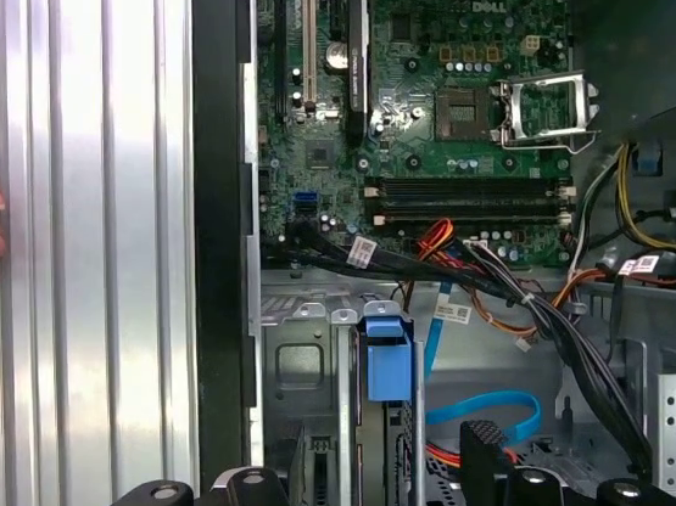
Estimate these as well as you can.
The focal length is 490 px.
**Question:** The motherboard at (454, 78) nearer to the lens than the disk at (386, 470)?
**Answer:** no

**Question:** distance from camera to the point at (542, 96) (centimeters)?
**Answer:** 36.9 centimeters

**Question:** Which has the lower depth value, the point at (238, 450) or the point at (353, 31)?
**Answer:** the point at (238, 450)

